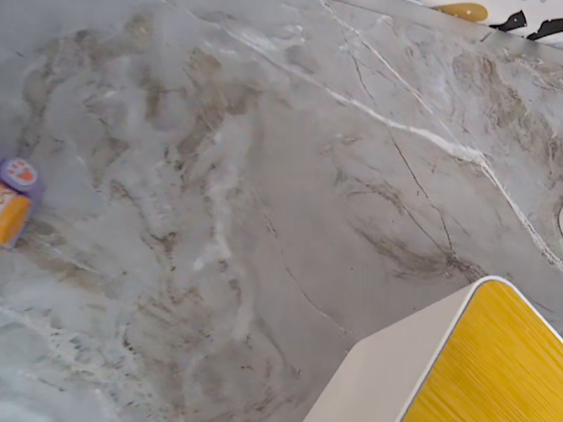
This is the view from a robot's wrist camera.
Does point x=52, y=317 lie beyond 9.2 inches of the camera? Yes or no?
Yes
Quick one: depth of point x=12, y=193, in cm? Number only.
28
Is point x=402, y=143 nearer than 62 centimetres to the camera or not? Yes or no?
Yes
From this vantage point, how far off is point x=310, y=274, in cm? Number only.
35
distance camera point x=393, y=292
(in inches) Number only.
14
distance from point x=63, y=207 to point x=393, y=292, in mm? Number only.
207
